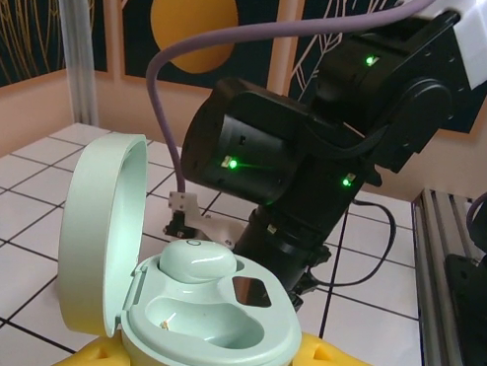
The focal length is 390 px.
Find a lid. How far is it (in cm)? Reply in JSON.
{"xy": [98, 236], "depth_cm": 6.9}
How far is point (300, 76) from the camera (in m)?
0.700
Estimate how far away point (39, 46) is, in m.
0.747
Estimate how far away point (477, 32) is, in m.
0.213
